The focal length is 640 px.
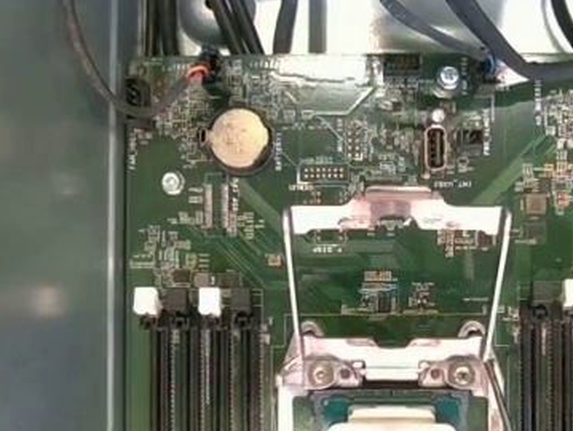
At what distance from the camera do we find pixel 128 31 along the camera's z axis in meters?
0.234

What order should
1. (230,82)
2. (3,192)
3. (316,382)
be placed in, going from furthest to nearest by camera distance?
(230,82)
(316,382)
(3,192)

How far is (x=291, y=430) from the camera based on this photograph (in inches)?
8.20

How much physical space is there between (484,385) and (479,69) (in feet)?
0.338

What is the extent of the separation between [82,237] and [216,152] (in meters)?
0.050

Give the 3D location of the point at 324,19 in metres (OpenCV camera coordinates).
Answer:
(0.015, -0.071, 0.238)

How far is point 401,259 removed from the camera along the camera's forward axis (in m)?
0.211

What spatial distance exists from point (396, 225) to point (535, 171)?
51 millimetres

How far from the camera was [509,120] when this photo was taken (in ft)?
0.693

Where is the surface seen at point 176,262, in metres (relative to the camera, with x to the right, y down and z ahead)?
(-0.037, 0.016, 0.222)

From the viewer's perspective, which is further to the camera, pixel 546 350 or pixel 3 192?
pixel 546 350

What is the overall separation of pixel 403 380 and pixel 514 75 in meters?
0.110

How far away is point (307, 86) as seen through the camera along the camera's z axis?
0.222 metres

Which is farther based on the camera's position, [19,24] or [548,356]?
[548,356]

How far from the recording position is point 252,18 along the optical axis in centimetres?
24.3

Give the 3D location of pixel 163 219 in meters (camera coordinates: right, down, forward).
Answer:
(-0.041, 0.002, 0.224)

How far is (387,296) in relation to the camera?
211 mm

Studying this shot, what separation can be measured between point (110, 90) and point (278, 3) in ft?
0.229

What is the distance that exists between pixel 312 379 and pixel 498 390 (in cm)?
6.2

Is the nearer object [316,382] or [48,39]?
[48,39]

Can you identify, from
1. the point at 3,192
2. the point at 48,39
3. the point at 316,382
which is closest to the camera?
the point at 3,192

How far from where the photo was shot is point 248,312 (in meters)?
0.204

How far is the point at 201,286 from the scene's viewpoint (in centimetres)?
21.9
